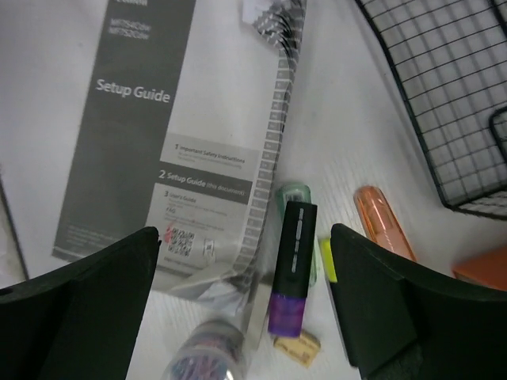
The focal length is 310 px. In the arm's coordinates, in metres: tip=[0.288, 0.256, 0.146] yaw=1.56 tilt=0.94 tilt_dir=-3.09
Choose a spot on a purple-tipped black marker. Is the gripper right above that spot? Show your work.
Purple-tipped black marker: pixel (289, 292)
Going straight down, the gripper lands at: (259, 224)
Offset right in the picture ≈ 0.023 m
Offset up in the picture ≈ -0.051 m
Picture right, in the arm's axes = (cos(yaw), sin(yaw)) = (cos(1.56), sin(1.56)) = (0.011, 1.000)
Picture up, in the arm's axes = (-sin(yaw), cos(yaw)) = (-1.000, 0.011)
Move = offset right × picture right + offset up × picture up = 0.023 × (0.011, 1.000) + (-0.051) × (-1.000, 0.011) = (0.051, 0.022) m
Target = tip + move = (0.288, 0.256) + (0.051, 0.022) = (0.339, 0.278) m
Length of the move = √(0.051² + 0.022²) = 0.056 m
Lined up (within 0.02 m)? 0.056 ≥ 0.02, so no
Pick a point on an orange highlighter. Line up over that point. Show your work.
Orange highlighter: pixel (381, 226)
Going straight down, the gripper lands at: (259, 224)
Offset right in the picture ≈ 0.096 m
Offset up in the picture ≈ -0.001 m
Picture right, in the arm's axes = (cos(yaw), sin(yaw)) = (cos(1.56), sin(1.56)) = (0.011, 1.000)
Picture up, in the arm's axes = (-sin(yaw), cos(yaw)) = (-1.000, 0.011)
Move = offset right × picture right + offset up × picture up = 0.096 × (0.011, 1.000) + (-0.001) × (-1.000, 0.011) = (0.002, 0.096) m
Target = tip + move = (0.288, 0.256) + (0.002, 0.096) = (0.290, 0.352) m
Length of the move = √(0.002² + 0.096²) = 0.096 m
Already lined up (within 0.02 m)? 0.096 ≥ 0.02, so no
